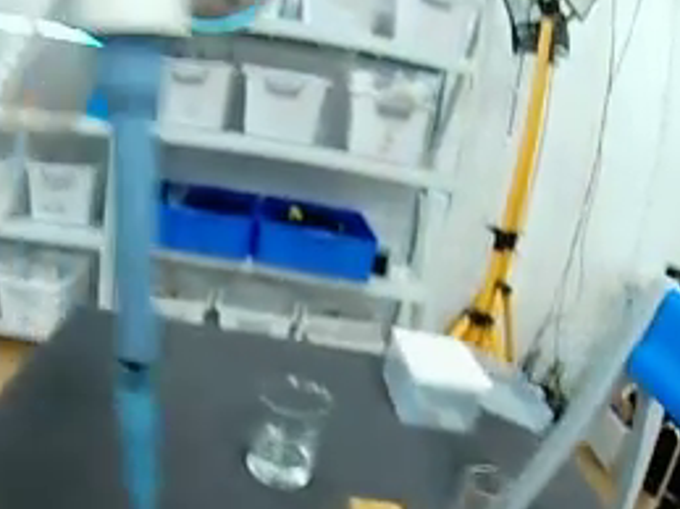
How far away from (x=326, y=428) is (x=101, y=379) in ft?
0.85

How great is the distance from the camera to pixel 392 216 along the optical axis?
2495mm

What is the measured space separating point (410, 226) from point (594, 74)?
48.02 inches

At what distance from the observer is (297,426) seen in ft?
1.45

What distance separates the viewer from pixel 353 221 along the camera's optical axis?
228.0cm

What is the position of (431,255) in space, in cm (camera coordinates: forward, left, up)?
(236.9, -39.7, 0.2)

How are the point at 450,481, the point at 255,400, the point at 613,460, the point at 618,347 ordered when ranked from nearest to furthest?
the point at 618,347 → the point at 450,481 → the point at 255,400 → the point at 613,460

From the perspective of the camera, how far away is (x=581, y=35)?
92.43 inches

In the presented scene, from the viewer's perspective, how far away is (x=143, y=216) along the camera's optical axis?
4.80 inches

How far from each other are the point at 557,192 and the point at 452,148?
2.123 ft

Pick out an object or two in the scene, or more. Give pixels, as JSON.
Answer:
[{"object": "beaker", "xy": [287, 431]}]

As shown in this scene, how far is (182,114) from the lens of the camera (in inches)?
72.34

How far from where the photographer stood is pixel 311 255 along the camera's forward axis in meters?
1.89

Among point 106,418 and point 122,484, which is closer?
point 122,484

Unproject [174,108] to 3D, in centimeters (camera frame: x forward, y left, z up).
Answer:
(183.0, 54.7, 52.0)

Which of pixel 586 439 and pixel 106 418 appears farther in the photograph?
pixel 586 439

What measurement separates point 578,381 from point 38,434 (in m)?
2.86

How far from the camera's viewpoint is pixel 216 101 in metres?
1.84
